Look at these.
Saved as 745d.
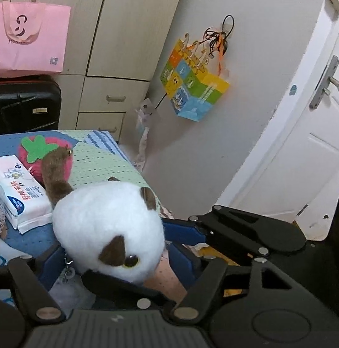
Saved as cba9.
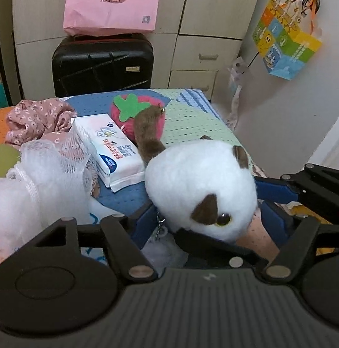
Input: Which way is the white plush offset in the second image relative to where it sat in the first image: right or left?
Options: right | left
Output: right
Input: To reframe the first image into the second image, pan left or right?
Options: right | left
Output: left
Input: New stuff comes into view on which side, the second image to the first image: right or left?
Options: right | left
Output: right
